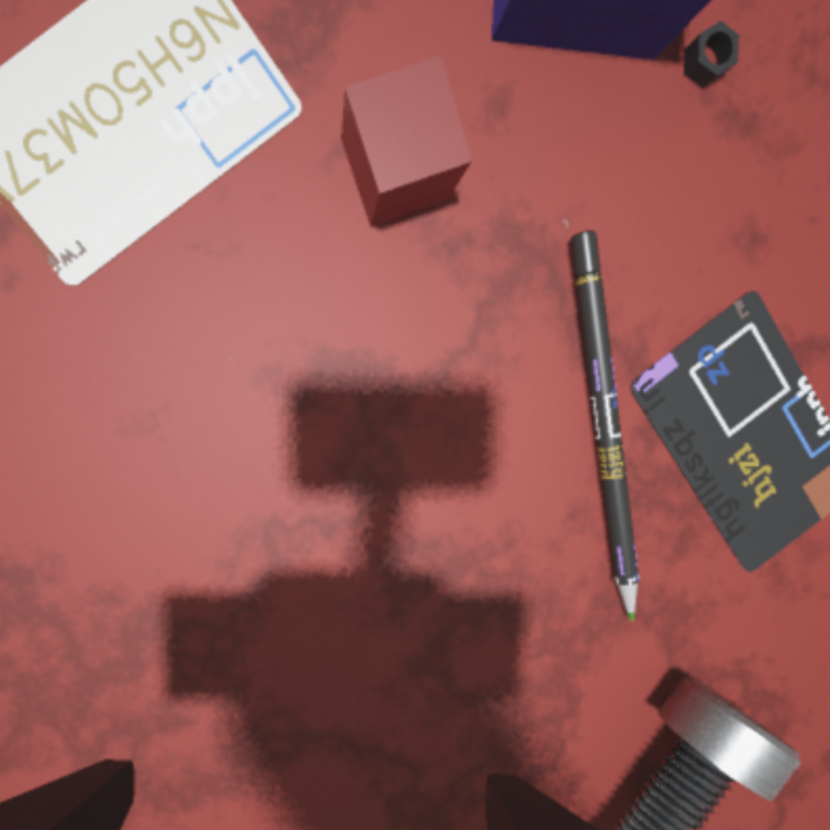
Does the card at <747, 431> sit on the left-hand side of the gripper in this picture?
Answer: no
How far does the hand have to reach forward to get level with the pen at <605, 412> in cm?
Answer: Only counting the approach direction, the pen at <605, 412> is forward of the fingertip plane by 8.8 centimeters.
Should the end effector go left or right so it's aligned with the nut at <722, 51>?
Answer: Aligning the TCP with the nut at <722, 51> requires a shift to the right.
